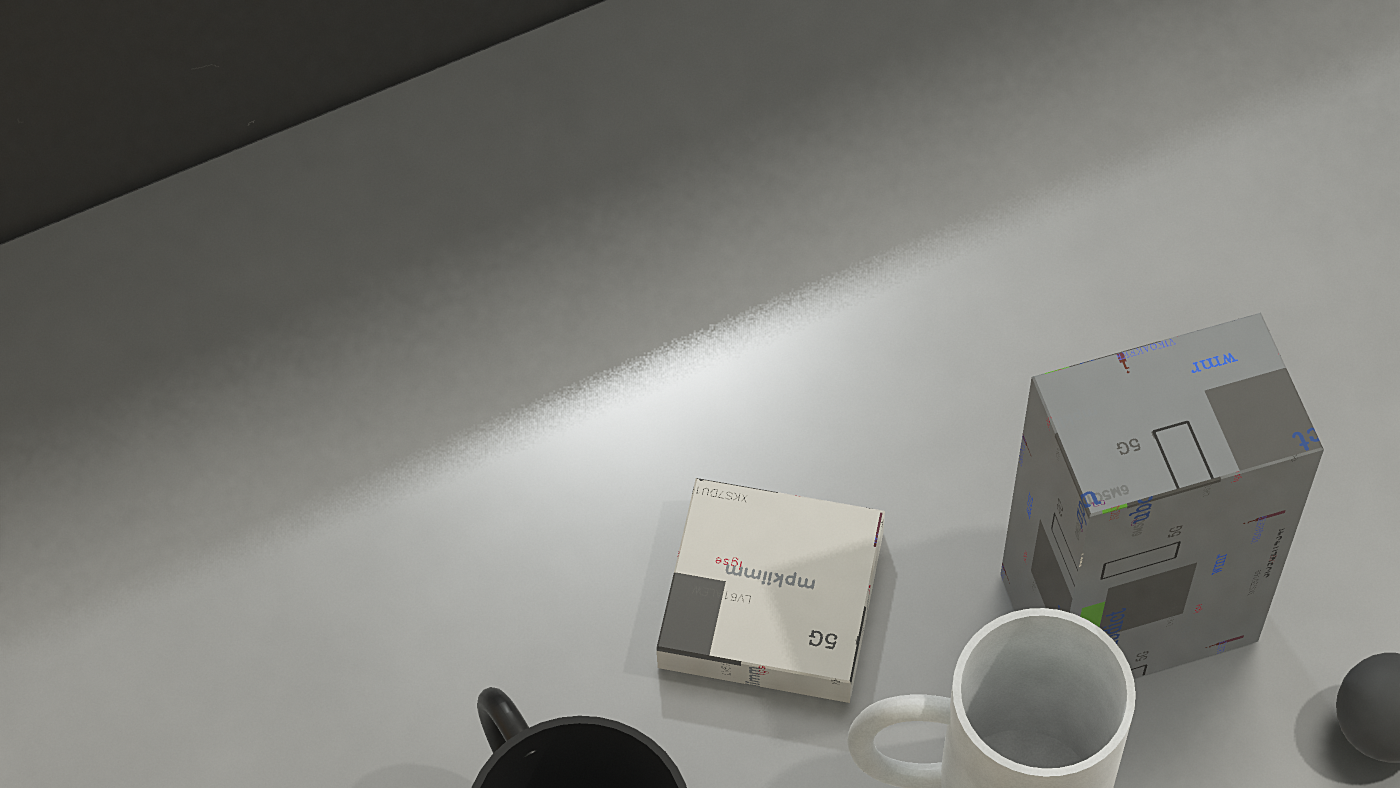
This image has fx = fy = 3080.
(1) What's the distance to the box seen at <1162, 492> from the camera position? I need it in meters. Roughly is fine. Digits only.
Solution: 1.1
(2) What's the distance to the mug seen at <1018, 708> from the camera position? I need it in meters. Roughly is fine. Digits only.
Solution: 1.2
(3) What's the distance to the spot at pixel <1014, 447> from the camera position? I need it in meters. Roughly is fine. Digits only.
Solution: 1.3
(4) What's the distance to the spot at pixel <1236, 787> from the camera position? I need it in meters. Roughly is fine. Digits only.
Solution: 1.2
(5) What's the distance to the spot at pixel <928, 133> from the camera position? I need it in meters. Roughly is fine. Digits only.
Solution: 1.4
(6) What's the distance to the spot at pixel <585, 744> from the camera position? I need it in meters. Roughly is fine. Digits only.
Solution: 1.1
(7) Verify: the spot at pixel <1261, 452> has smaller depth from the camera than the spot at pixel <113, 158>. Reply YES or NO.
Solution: YES
